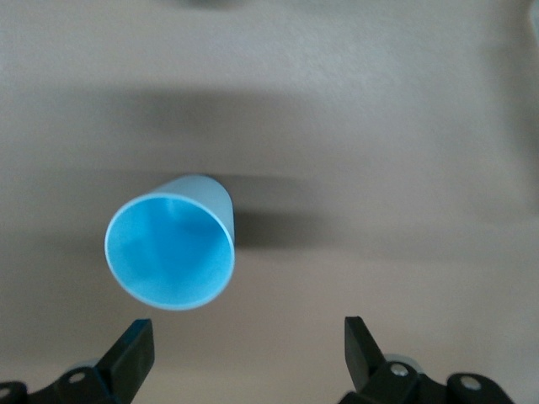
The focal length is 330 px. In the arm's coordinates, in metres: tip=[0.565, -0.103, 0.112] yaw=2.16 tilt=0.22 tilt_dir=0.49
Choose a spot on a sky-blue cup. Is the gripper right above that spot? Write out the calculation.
Sky-blue cup: pixel (169, 239)
Where the gripper would land: (259, 230)
Error right in the image: about -0.070 m
Error up in the image: about 0.001 m
Image right, in the arm's axes = (cos(yaw), sin(yaw)) = (cos(2.16), sin(2.16)) = (-0.556, 0.831)
Image up, in the arm's axes = (-sin(yaw), cos(yaw)) = (-0.831, -0.556)
Move = error right * image right + error up * image up = -0.070 * (-0.556, 0.831) + 0.001 * (-0.831, -0.556) = (0.038, -0.059) m
Goal = tip + move = (0.565, -0.103) + (0.038, -0.059) = (0.603, -0.162) m
Distance to move = sqrt(0.038^2 + (-0.059)^2) = 0.070 m
Lined up (within 0.02 m)? 0.070 >= 0.02, so no
